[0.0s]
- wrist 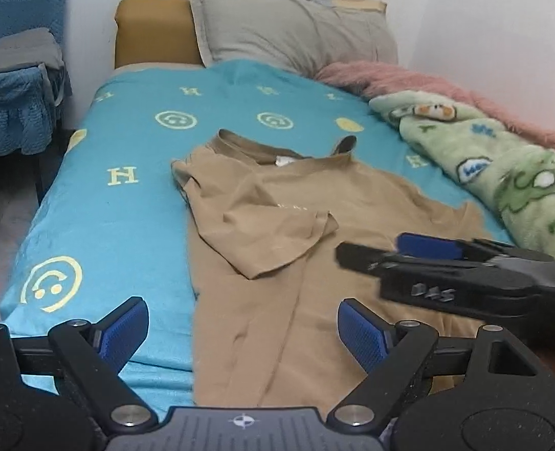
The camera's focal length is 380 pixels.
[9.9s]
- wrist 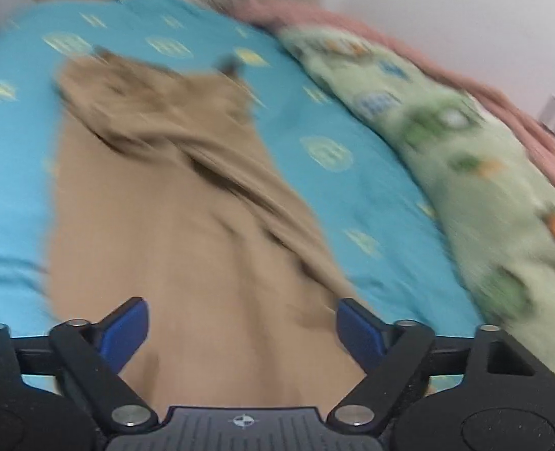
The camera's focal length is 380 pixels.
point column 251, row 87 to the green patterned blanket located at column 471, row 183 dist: 40 centimetres
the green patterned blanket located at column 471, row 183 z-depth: 46 centimetres
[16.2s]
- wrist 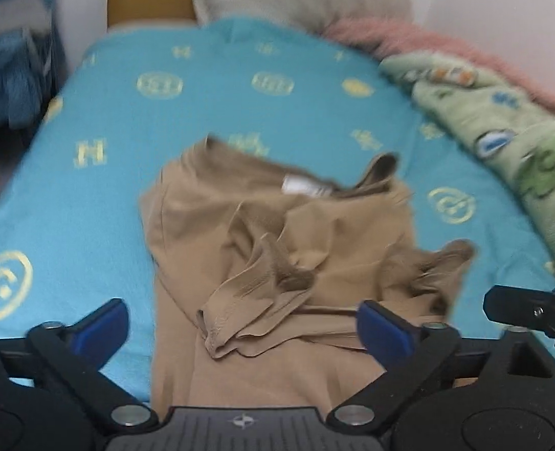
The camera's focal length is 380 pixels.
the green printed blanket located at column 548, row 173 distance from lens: 48 centimetres
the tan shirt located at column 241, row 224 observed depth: 31 centimetres
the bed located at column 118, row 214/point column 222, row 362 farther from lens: the bed located at column 118, row 214
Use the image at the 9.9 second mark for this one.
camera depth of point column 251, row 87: 64 centimetres
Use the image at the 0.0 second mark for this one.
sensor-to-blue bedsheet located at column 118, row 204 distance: 43 centimetres
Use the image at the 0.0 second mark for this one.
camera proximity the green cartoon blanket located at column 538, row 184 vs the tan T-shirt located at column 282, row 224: the tan T-shirt
